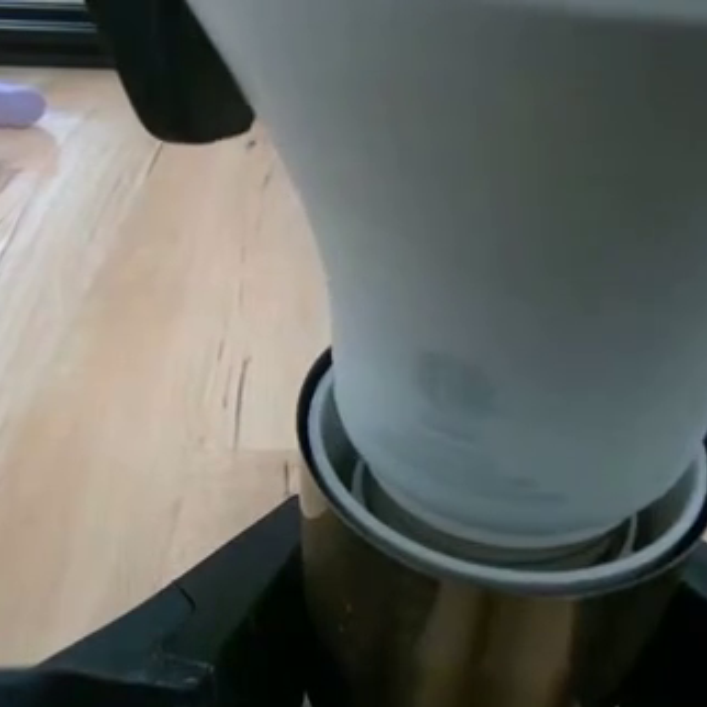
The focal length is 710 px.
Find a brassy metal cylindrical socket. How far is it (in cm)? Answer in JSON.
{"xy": [481, 640], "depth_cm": 7.0}
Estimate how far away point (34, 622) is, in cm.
13.6
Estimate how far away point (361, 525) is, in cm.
6.8
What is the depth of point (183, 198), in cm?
28.5
